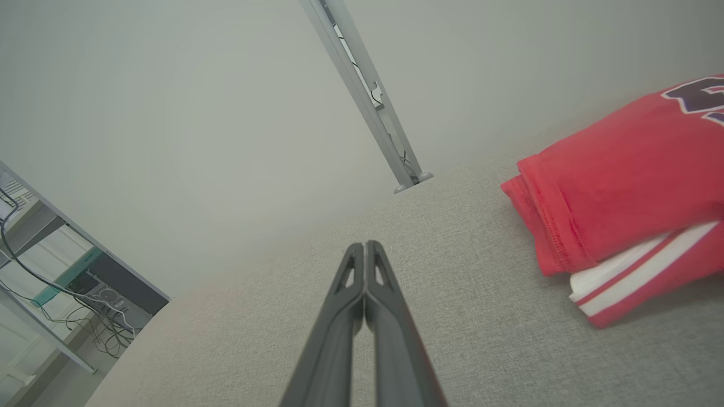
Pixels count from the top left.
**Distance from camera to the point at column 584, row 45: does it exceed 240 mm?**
yes

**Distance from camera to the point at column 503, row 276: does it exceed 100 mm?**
yes

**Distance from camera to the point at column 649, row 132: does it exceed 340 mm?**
no

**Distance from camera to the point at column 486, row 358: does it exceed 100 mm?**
yes

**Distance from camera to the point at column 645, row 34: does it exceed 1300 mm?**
no

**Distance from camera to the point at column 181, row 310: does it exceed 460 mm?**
yes

